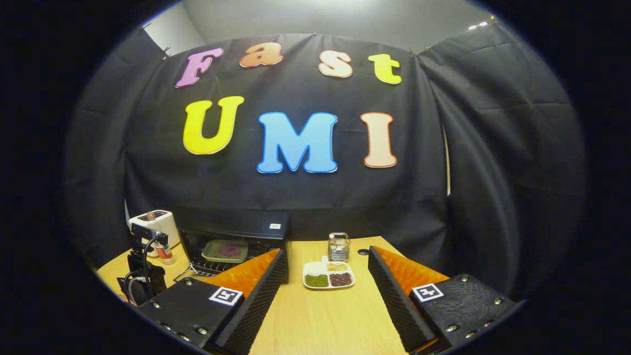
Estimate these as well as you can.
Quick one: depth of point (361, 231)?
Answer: From the lens, point (361, 231) is about 79.6cm away.
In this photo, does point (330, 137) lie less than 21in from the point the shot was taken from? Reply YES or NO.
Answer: NO.
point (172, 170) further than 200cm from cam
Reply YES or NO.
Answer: NO.
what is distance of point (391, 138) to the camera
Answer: The z-distance from the camera to point (391, 138) is 80.9cm.
